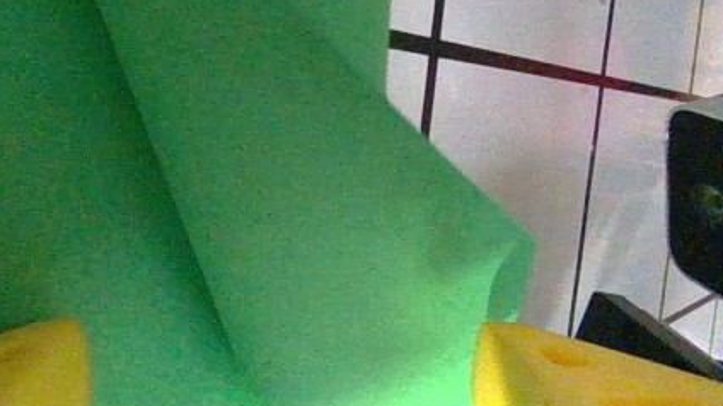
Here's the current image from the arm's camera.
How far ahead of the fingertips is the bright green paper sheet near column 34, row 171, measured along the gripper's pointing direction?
Around 8mm

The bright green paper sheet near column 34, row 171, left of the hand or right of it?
Left

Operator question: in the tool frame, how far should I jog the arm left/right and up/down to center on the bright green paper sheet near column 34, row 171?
Left: 33mm; up: 25mm

